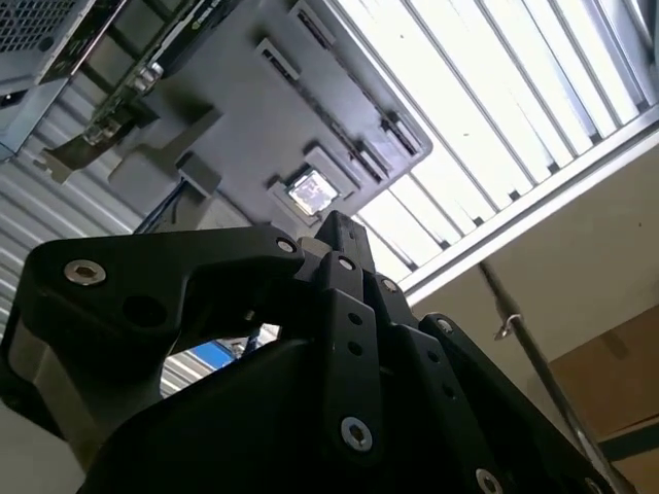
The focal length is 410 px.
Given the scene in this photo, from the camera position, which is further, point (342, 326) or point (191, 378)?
point (191, 378)

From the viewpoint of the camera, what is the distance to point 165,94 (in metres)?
0.326

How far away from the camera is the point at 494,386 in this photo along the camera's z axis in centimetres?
9.5

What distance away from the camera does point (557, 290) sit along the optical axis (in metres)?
1.350

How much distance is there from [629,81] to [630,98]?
14mm

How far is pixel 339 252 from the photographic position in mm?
124

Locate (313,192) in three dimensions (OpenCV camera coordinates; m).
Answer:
(-0.013, -0.047, 0.358)

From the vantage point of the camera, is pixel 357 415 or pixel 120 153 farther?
pixel 120 153

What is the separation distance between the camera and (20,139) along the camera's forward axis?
1.133ft

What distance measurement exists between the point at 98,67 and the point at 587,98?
1.308 feet

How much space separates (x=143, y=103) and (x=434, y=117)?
0.787 feet

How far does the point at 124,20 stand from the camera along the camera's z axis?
0.305 metres

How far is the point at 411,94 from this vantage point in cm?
33.2

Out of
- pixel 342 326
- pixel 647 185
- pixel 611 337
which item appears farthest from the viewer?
pixel 611 337

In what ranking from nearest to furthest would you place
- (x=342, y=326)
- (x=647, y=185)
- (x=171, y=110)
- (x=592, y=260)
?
(x=342, y=326), (x=171, y=110), (x=647, y=185), (x=592, y=260)

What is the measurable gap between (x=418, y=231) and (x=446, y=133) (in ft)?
0.319

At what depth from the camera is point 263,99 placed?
327 millimetres

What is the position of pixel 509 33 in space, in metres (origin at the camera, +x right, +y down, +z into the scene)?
(0.138, -0.163, 0.308)

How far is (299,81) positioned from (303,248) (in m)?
0.233

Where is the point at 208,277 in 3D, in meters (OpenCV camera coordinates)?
(-0.027, 0.007, 0.091)

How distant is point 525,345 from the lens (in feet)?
1.657

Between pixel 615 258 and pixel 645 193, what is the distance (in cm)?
22.0

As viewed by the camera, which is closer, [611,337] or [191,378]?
[191,378]
